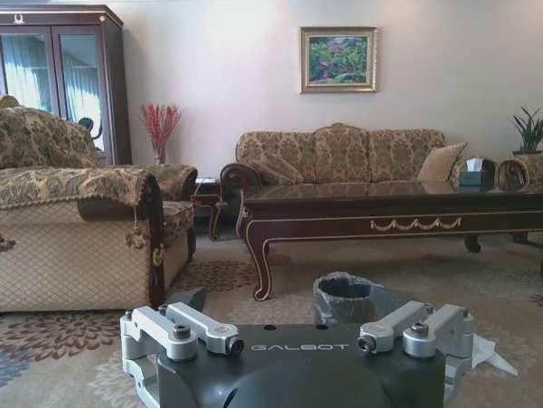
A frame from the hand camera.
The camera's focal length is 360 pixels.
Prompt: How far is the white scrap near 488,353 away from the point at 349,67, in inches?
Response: 123.5in

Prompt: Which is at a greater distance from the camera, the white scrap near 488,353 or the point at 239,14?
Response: the point at 239,14

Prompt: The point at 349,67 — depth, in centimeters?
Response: 367.5cm

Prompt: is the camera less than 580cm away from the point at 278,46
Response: yes

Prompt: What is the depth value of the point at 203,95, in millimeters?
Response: 3669mm

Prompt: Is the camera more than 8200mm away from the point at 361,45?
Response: no

